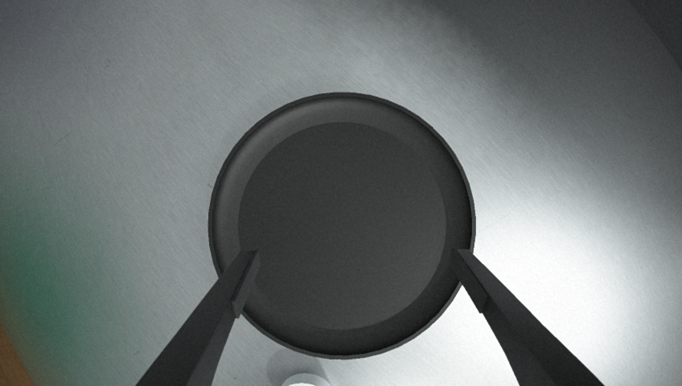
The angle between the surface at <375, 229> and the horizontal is 0°.
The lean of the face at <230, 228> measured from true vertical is 67°.
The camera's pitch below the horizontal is 83°.
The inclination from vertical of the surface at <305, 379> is 0°.
